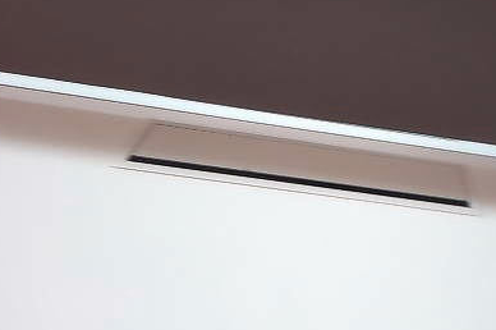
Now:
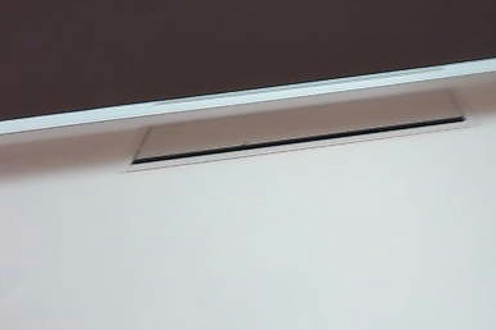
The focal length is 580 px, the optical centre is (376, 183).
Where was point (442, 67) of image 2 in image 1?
[459, 141]
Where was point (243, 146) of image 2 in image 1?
[246, 172]
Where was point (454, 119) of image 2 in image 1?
[458, 202]
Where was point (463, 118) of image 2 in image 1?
[467, 203]
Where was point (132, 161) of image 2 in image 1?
[128, 157]
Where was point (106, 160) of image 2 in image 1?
[103, 148]
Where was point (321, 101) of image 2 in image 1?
[333, 143]
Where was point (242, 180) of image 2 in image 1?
[237, 212]
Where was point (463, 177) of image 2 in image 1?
[458, 270]
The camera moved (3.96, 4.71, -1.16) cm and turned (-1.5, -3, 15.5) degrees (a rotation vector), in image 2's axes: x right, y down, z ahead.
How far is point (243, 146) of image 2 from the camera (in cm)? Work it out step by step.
Match in image 1: (246, 172)
Lens distortion: small
Without the rotation = (246, 172) rotated by (1.5, 3, -15.5) degrees = (277, 188)
Shift in y = 188 - 146 = 42 px
Pixels from centre = 188 - 183 = 5 px
Depth = (focal length · move down - pixels from centre · move ahead) / shift = (580 · 4.71 - 5 · (-1.16)) / 42 = (2731.8 - (-5.8)) / 42 = 2737.6 / 42 = 65.2 cm
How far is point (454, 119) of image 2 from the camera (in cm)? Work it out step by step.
Match in image 1: (458, 202)
Lens distortion: small
Without the rotation = (458, 202) rotated by (1.5, 3, -15.5) degrees = (489, 160)
Shift in y = 160 - 119 = 41 px
Pixels from centre = 160 - 183 = -23 px
Depth = (focal length · move down - pixels from centre · move ahead) / shift = (580 · 4.71 - (-23) · (-1.16)) / 41 = (2731.8 - 26.68) / 41 = 2705.12 / 41 = 66.0 cm
